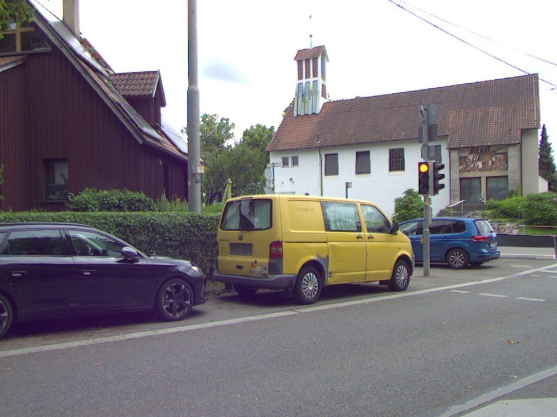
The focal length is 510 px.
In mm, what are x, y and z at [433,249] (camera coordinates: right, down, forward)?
(4950, 1288, 17450)

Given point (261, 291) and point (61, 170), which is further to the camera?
point (61, 170)

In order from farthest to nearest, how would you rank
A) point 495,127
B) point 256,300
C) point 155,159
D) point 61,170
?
1. point 495,127
2. point 61,170
3. point 155,159
4. point 256,300

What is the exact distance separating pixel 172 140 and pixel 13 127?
22.3ft

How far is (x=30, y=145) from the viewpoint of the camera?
15.7 meters

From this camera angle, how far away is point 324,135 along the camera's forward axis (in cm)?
5457

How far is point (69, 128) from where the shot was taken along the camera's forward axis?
612 inches

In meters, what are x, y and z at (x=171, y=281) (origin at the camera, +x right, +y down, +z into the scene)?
(-1.63, 1.06, 7.49)

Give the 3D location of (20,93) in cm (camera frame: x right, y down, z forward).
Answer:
(-843, -365, 1564)

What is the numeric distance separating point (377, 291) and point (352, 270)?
779mm

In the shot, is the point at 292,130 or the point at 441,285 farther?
the point at 292,130

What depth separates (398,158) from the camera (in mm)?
51977

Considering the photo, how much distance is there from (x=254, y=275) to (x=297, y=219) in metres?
1.25

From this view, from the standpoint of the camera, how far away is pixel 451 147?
47.7m

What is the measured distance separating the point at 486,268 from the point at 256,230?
944cm

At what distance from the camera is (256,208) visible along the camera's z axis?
30.4 feet

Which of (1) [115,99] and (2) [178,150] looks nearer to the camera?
(1) [115,99]

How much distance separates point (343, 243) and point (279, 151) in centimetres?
4720

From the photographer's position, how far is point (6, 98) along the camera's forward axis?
14.8 meters

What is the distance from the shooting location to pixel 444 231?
56.4 ft

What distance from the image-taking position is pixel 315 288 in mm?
10632

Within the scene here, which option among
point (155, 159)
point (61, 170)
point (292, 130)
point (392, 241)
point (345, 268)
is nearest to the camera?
point (345, 268)

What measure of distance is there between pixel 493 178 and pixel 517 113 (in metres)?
6.09
